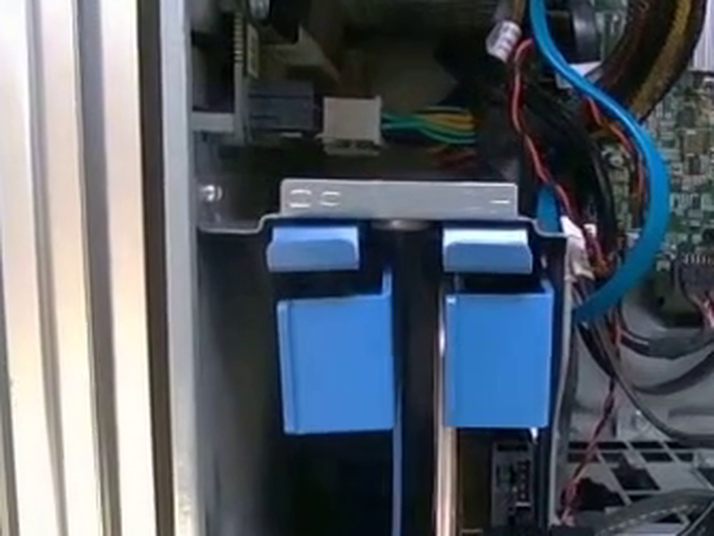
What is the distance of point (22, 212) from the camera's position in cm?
32.9

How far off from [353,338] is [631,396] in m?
0.163

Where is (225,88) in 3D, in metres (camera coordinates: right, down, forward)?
(-0.024, -0.034, 0.166)

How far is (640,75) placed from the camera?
22.6cm

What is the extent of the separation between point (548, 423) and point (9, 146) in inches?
9.50

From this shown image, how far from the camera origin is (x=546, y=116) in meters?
0.212

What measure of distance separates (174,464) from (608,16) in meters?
0.205

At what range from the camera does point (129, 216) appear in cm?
32.7

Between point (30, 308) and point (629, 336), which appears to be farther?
point (30, 308)

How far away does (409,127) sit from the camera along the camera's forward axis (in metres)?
0.218

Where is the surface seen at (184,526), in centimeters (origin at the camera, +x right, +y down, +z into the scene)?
(-3.1, 4.7, 15.7)

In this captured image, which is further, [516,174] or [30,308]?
[30,308]

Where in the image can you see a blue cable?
(655,186)

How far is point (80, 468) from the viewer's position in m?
0.339

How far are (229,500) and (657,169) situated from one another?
0.122 meters

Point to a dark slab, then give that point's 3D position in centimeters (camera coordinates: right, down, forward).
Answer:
(467,502), at (2.2, 4.8, 16.9)

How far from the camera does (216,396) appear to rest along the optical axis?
0.569 ft

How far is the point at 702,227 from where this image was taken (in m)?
0.284

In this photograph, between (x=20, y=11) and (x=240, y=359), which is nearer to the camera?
(x=240, y=359)
